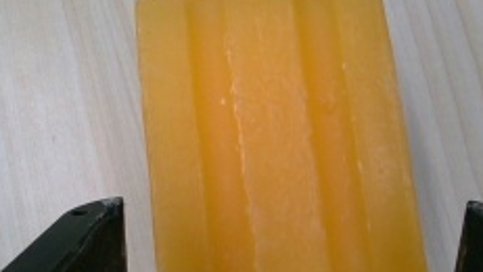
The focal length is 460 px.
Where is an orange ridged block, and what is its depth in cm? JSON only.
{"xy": [291, 256], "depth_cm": 11.7}
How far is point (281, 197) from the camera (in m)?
0.119
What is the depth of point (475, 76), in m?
0.212
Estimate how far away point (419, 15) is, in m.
0.215
